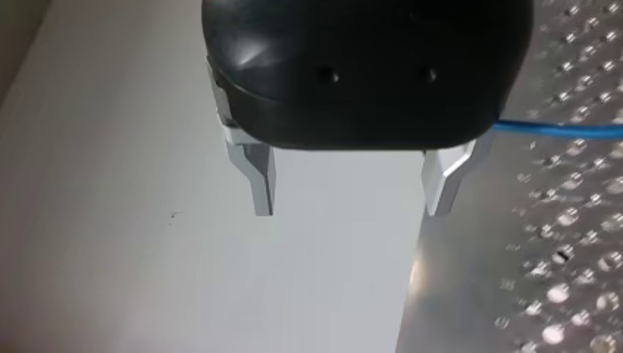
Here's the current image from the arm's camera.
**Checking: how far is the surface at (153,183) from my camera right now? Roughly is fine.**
About 128 cm.

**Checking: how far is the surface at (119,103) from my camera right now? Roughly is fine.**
About 148 cm.

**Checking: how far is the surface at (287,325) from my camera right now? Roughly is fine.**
About 97 cm.

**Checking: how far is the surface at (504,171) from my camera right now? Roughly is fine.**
About 24 cm.

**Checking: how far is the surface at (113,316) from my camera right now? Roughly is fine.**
About 116 cm.

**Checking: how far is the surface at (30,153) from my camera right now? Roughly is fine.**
About 159 cm.

